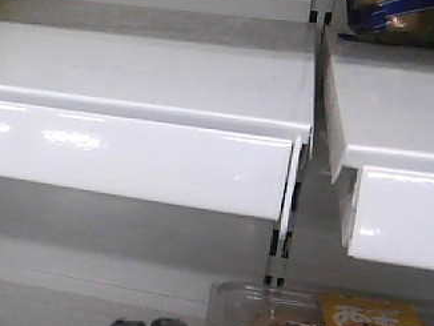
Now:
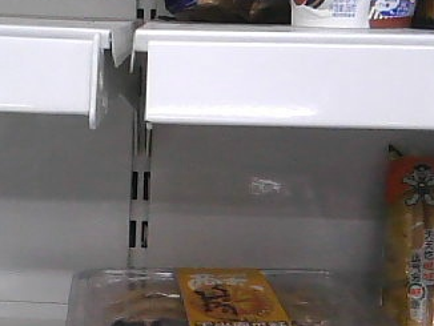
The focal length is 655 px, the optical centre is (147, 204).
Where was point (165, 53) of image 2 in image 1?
[383, 187]
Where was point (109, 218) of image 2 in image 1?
[251, 222]
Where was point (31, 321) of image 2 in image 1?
[162, 313]
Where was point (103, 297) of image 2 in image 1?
[241, 318]
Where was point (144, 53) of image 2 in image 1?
[353, 169]
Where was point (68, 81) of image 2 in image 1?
[261, 184]
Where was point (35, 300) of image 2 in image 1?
[168, 293]
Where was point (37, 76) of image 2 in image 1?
[228, 175]
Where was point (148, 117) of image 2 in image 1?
[353, 254]
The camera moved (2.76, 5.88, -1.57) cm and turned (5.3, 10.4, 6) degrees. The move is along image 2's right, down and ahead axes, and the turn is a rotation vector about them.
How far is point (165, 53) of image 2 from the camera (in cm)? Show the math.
In image 1: (383, 187)
Lens distortion: small
Without the rotation = (383, 187) rotated by (-5.3, -10.4, -6) degrees = (256, 230)
Disparity in y = 230 − 53 = 177 px
Pixels from centre = 230 − 204 = 26 px
Depth = (focal length × move down − pixels from centre × move ahead) ÷ disparity = (655 × 5.88 − 26 × (-1.57)) ÷ 177 = (3851.4 − (-40.82)) ÷ 177 = 3892.22 ÷ 177 = 22.0 cm
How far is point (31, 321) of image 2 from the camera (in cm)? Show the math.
In image 1: (162, 313)
Lens distortion: small
Without the rotation = (162, 313) rotated by (-5.3, -10.4, -6) degrees = (56, 382)
Disparity in y = 382 − 321 = 61 px
Pixels from centre = 382 − 204 = 178 px
Depth = (focal length × move down − pixels from centre × move ahead) ÷ disparity = (655 × 5.88 − 178 × (-1.57)) ÷ 61 = (3851.4 − (-279.46)) ÷ 61 = 4130.86 ÷ 61 = 67.7 cm
